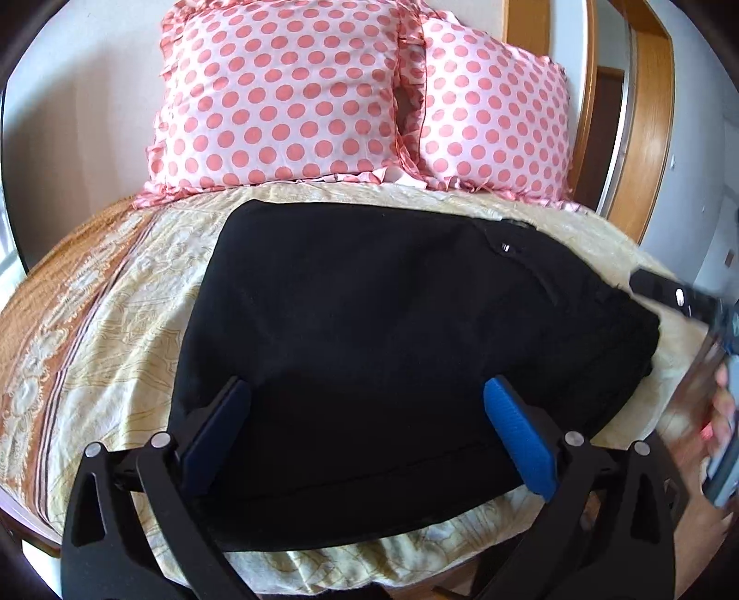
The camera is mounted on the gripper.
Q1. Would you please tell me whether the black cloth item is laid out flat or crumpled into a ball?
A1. The black cloth item is laid out flat.

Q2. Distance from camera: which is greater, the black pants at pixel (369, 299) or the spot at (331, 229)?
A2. the spot at (331, 229)

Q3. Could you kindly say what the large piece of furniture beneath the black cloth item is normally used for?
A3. Sleeping or resting

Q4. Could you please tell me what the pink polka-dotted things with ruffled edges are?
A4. Pillows

